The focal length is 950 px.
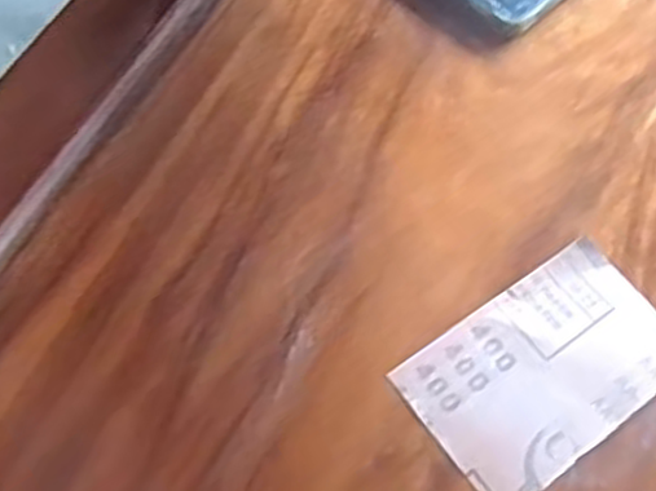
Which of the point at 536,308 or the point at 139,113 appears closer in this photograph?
the point at 536,308

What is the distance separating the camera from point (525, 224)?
0.430 metres

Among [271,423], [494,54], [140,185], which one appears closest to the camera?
[271,423]

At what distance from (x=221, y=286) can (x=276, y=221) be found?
0.126 ft

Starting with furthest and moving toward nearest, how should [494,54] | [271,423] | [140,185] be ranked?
1. [494,54]
2. [140,185]
3. [271,423]

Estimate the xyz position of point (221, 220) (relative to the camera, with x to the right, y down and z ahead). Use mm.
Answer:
(-47, -11, 424)

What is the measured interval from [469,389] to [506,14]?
201 millimetres

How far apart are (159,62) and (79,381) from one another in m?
0.166

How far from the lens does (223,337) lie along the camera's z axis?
398 mm

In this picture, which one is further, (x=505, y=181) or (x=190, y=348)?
(x=505, y=181)

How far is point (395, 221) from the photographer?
42.5 centimetres

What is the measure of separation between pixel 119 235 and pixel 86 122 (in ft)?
0.231

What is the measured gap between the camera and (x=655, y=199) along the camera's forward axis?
437 millimetres

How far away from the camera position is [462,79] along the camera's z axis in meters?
0.468

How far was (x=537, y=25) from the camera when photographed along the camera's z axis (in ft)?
1.595

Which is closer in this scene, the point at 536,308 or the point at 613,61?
the point at 536,308

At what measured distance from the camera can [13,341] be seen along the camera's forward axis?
1.291 ft

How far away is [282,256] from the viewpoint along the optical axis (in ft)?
1.366

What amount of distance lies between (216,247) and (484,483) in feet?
0.490

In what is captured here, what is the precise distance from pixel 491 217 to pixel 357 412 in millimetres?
111

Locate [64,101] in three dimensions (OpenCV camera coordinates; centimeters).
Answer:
(-12.5, -6.9, 45.4)

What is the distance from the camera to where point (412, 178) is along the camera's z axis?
437mm

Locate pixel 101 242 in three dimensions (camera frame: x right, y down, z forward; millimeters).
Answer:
(-97, -2, 416)
